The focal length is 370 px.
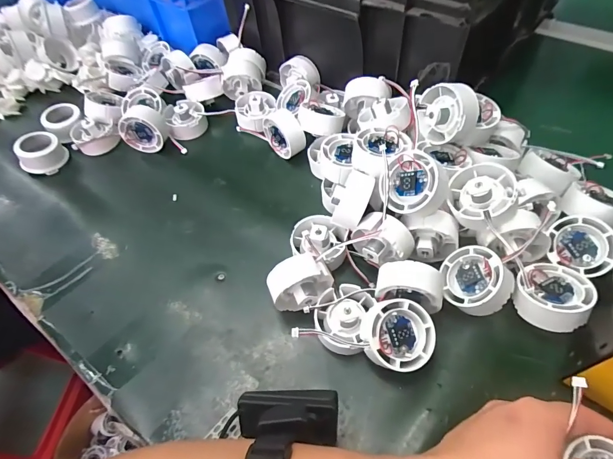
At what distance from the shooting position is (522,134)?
0.382m

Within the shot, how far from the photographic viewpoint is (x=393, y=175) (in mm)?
328

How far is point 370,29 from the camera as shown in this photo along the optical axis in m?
0.396

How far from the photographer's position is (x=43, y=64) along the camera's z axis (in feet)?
1.847

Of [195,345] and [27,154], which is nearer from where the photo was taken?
[195,345]

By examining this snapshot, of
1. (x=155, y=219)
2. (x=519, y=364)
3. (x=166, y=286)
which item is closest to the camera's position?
(x=519, y=364)

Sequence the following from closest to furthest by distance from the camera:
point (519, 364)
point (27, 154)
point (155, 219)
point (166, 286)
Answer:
point (519, 364), point (166, 286), point (155, 219), point (27, 154)

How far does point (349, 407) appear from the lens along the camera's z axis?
0.291 metres

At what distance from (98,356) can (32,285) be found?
130 millimetres

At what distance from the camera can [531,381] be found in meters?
0.286

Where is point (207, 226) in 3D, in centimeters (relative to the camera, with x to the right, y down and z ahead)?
(-10.8, -0.3, 40.3)

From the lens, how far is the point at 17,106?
1.815 feet

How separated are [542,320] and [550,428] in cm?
10.2

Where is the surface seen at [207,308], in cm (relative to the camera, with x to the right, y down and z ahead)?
(-9.2, 7.3, 34.4)

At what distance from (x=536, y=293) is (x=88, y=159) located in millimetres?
523

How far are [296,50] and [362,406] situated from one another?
0.435 metres

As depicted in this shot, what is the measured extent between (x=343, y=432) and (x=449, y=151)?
0.267 metres

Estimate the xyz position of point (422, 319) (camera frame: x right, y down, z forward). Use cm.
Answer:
(9.2, 7.1, 29.5)

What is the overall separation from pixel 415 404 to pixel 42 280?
1.241 ft

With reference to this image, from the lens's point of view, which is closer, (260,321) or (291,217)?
(260,321)

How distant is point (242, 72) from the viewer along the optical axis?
0.485 meters

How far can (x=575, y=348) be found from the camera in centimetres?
29.1
